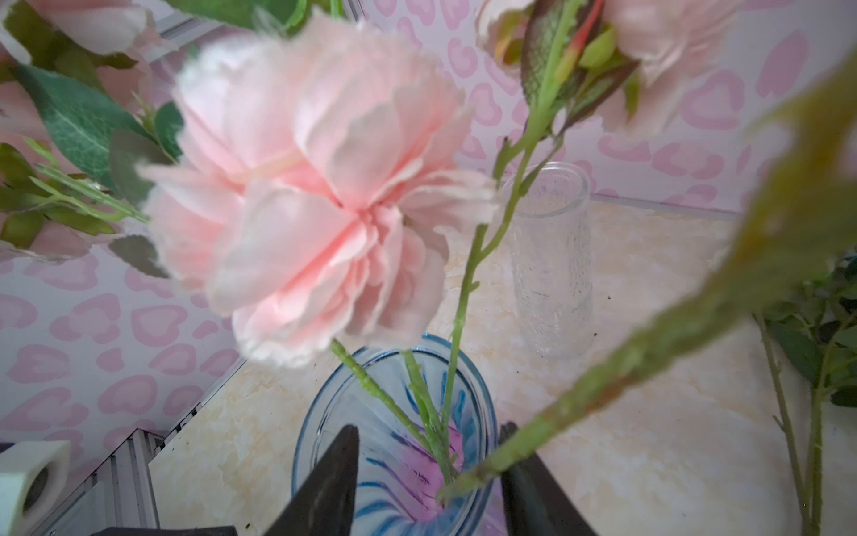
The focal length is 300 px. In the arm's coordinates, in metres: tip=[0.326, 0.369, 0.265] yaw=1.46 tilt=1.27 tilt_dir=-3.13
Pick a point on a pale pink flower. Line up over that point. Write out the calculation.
Pale pink flower: pixel (308, 194)
Where the gripper would land: (422, 440)
Offset right in the picture ≈ 0.006 m, after correcting for the viewing angle (in raw pixels, the point is left of the landing spot)
Offset up in the picture ≈ 0.017 m
Picture right, in the arm's axes = (cos(yaw), sin(yaw)) = (cos(1.46), sin(1.46)) = (0.111, 0.994)
Picture up, in the arm's axes = (-sin(yaw), cos(yaw)) = (-0.994, 0.111)
Move = offset right × picture right + offset up × picture up = 0.006 × (0.111, 0.994) + 0.017 × (-0.994, 0.111) = (-0.016, 0.008) m
New position = tip + move = (0.326, 0.369) + (-0.016, 0.008) = (0.310, 0.377) m
Length of the move = √((-0.016)² + 0.008²) = 0.018 m
Lined up already (within 0.02 m)? 0.018 < 0.02, so yes
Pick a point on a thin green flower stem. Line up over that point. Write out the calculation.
Thin green flower stem: pixel (778, 387)
Where the gripper would land: (422, 440)
Offset right in the picture ≈ 0.234 m
Offset up in the picture ≈ 0.081 m
Picture right, in the arm's axes = (cos(yaw), sin(yaw)) = (cos(1.46), sin(1.46)) = (0.111, 0.994)
Picture up, in the arm's axes = (-sin(yaw), cos(yaw)) = (-0.994, 0.111)
Move = offset right × picture right + offset up × picture up = 0.234 × (0.111, 0.994) + 0.081 × (-0.994, 0.111) = (-0.055, 0.242) m
New position = tip + move = (0.326, 0.369) + (-0.055, 0.242) = (0.271, 0.611) m
Length of the move = √((-0.055)² + 0.242²) = 0.248 m
Lined up already (within 0.02 m)? 0.248 ≥ 0.02, so no
